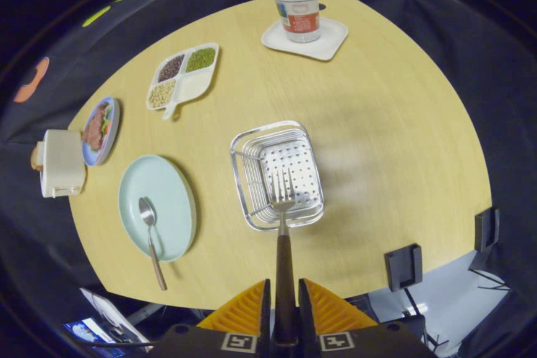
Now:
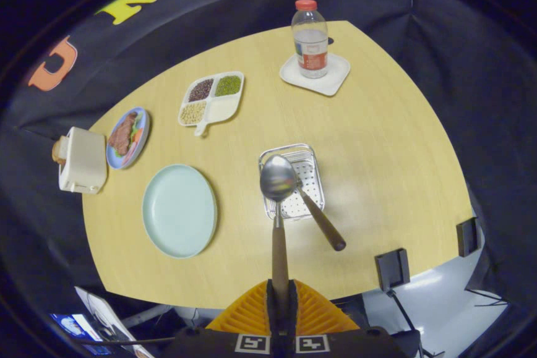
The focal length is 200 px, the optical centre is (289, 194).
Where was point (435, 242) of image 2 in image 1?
[450, 235]
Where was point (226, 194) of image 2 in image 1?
[204, 185]
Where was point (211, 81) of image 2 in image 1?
[182, 57]
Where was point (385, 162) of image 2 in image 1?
[396, 140]
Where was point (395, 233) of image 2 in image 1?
[406, 226]
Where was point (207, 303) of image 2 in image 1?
[200, 303]
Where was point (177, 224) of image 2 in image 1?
[157, 223]
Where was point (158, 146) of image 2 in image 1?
[129, 135]
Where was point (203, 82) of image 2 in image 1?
[173, 59]
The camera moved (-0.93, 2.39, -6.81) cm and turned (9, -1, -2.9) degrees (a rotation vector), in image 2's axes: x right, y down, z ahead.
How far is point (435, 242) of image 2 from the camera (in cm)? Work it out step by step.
In image 1: (450, 235)
Lens distortion: too large to triangulate
Depth by eye ~ 28.3 cm
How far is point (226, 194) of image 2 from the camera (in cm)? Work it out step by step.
In image 1: (204, 185)
Lens distortion: too large to triangulate
Depth by eye ~ 36.2 cm
